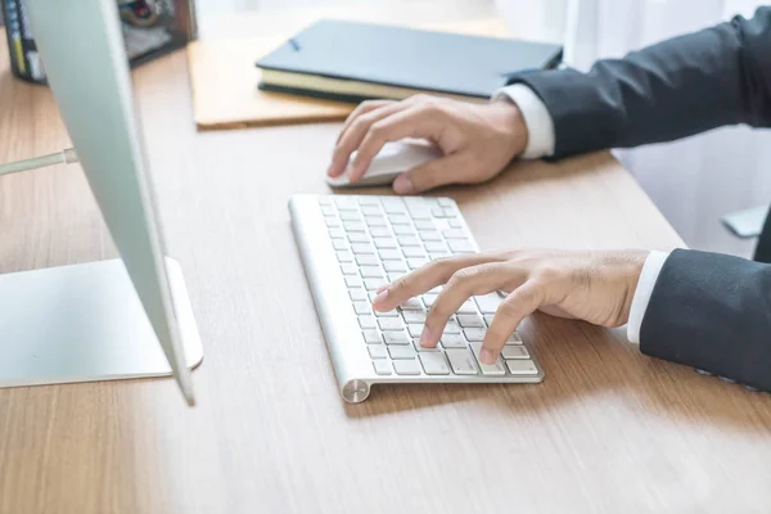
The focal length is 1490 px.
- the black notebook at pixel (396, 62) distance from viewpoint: 142.7 centimetres
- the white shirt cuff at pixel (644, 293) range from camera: 108.3 centimetres
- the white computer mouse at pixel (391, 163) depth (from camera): 127.8 centimetres
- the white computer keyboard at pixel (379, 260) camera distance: 114.8 centimetres
